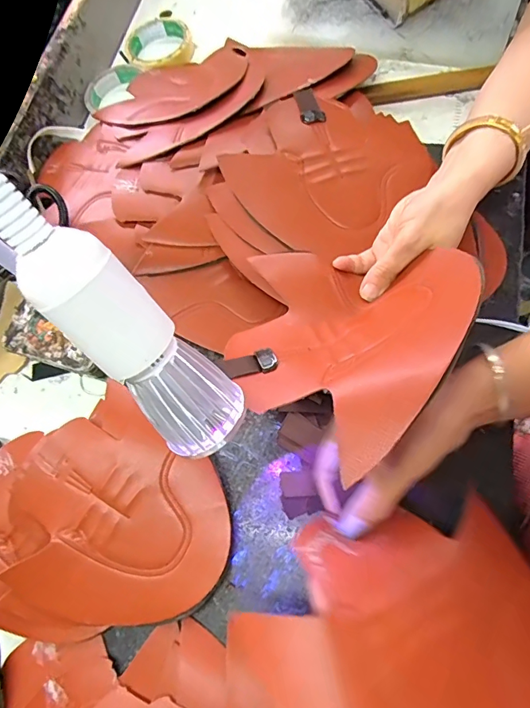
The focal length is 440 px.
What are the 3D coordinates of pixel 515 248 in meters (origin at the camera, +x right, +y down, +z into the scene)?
(0.233, -0.098, 0.405)

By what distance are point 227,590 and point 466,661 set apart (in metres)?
0.173

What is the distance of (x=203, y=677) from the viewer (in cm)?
31.7

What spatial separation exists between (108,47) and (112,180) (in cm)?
30.0

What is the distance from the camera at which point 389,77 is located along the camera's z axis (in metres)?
0.538

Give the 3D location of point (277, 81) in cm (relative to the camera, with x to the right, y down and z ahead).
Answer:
(1.4, -29.2, 46.8)

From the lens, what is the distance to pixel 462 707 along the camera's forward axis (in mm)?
229

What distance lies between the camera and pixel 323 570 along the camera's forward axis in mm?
261

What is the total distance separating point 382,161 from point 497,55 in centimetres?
24.5

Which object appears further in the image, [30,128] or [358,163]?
[30,128]

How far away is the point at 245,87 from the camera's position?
46.8 centimetres

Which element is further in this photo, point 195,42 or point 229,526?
point 195,42

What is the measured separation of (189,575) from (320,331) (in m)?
0.213

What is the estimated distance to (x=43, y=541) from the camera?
0.353 m

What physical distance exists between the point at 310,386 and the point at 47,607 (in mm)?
279

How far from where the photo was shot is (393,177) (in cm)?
38.8

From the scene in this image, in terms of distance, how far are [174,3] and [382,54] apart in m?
0.341

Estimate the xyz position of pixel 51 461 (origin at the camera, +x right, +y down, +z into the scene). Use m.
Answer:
(-0.180, 0.090, 0.368)

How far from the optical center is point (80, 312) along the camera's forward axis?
0.553 ft

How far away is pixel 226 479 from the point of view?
37.1 centimetres

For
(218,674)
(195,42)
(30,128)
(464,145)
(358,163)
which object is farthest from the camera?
(195,42)

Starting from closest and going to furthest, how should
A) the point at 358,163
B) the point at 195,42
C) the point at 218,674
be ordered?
the point at 218,674
the point at 358,163
the point at 195,42

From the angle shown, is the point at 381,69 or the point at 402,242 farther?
the point at 381,69
